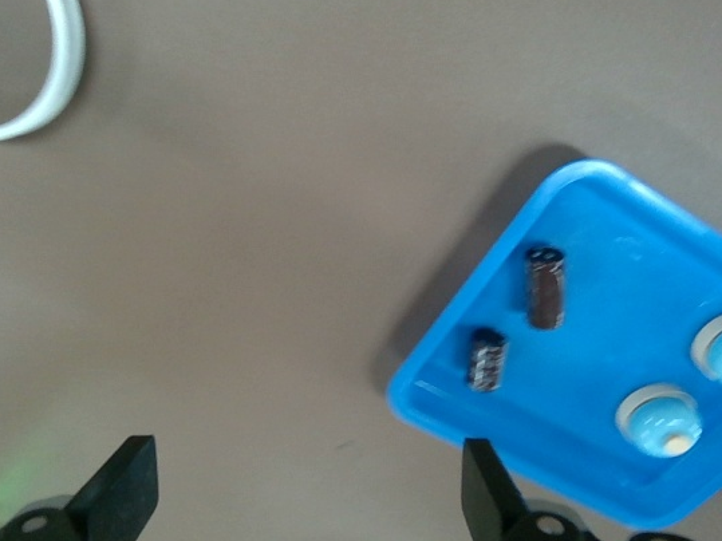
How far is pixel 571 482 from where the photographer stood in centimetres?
49.2

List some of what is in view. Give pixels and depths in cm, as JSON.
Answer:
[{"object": "white hook", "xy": [68, 47], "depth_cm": 33.4}]

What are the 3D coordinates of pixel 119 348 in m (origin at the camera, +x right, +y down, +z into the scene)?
(-0.217, 0.070, 0.457)

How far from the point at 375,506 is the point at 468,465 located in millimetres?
446

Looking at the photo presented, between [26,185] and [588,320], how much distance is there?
47.0cm

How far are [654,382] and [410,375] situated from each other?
228 millimetres

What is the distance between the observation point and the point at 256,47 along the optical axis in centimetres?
35.2

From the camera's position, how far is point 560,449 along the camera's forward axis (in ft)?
1.65

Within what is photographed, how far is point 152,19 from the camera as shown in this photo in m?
0.34

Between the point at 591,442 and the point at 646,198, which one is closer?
the point at 646,198

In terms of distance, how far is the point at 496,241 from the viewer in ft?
1.26

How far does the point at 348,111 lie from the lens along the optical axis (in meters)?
0.37

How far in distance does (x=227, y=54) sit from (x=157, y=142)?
8.4cm

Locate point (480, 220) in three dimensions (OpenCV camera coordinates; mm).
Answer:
(93, -39, 409)

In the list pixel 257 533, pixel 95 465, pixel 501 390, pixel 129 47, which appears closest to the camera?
pixel 129 47

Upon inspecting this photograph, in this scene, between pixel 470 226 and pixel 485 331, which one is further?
pixel 485 331

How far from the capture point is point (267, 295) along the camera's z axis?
0.43 m

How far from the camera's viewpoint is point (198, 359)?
462 millimetres
